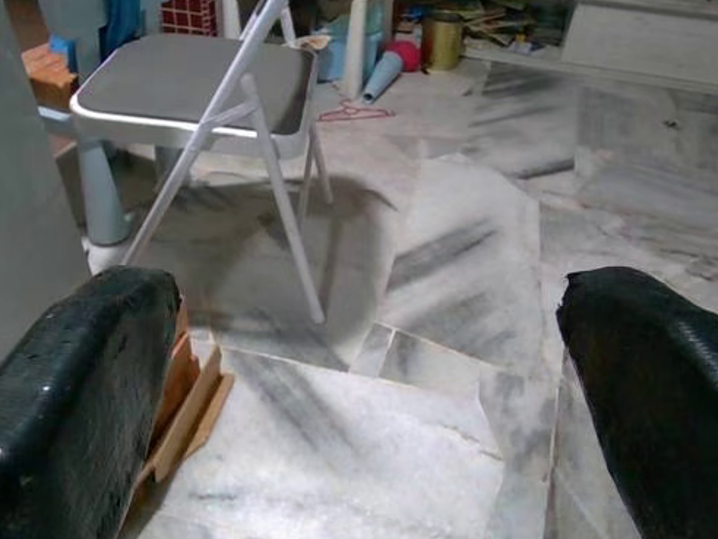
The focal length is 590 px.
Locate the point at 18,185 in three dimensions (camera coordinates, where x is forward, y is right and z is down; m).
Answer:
(0.592, -0.356, -0.088)

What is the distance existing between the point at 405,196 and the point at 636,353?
1343 millimetres

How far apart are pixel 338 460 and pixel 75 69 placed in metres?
0.830

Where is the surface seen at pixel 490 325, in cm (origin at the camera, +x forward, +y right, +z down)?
(112.4, 24.8, 10.6)

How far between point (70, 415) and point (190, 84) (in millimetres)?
965

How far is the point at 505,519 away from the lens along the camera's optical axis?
859mm

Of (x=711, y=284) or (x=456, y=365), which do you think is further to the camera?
(x=711, y=284)

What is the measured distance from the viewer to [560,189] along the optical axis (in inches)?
58.51

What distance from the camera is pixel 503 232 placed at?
1.338 meters

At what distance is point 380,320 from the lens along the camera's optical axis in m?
1.114

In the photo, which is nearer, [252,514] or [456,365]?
[252,514]

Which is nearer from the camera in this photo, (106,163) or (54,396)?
(54,396)

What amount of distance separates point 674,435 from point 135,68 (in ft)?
3.454

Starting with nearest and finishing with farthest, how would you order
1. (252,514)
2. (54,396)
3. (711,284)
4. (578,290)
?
(54,396) → (578,290) → (252,514) → (711,284)

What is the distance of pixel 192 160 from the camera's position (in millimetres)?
866

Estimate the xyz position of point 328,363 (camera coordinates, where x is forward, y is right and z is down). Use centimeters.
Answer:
(102.7, -5.3, 16.4)

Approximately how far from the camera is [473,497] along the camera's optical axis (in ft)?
2.876

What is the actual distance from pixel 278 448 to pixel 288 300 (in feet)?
1.024

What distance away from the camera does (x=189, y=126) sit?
84.9cm

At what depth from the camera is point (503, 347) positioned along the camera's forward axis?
1.088m

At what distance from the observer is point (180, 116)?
859mm

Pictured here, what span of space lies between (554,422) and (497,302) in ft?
0.885

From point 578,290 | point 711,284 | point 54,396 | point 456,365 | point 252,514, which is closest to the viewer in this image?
point 54,396
